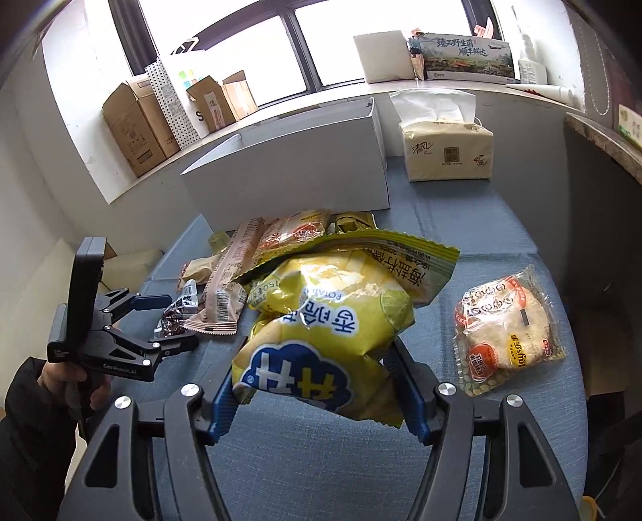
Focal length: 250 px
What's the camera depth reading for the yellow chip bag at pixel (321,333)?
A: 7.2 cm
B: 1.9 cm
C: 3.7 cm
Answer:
A
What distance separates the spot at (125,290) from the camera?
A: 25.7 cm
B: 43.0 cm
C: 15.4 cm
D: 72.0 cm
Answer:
A
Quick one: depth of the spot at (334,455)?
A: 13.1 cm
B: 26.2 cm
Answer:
A
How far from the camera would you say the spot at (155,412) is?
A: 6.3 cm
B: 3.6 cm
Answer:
A
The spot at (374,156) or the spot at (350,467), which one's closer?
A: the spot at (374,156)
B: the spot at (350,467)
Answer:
B
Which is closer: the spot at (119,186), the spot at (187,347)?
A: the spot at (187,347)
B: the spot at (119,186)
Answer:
A
